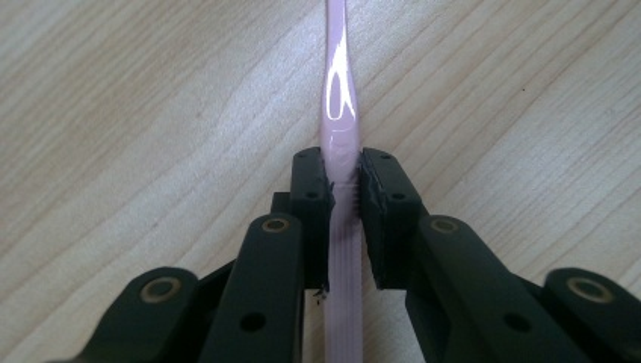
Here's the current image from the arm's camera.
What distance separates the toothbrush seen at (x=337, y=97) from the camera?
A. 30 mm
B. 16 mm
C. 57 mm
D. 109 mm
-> D
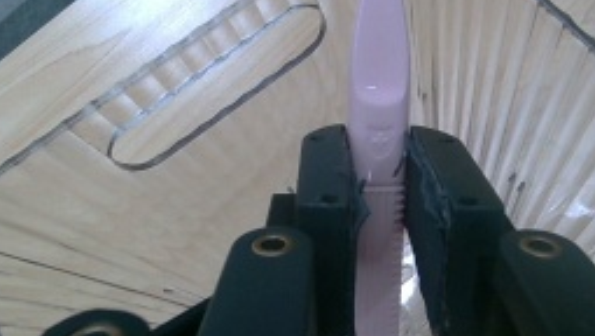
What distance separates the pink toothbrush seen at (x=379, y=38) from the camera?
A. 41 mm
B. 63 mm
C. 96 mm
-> C
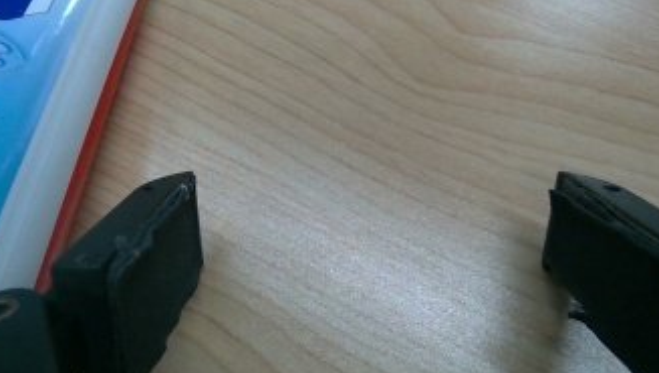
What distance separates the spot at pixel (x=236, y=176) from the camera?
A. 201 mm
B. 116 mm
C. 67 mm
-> B
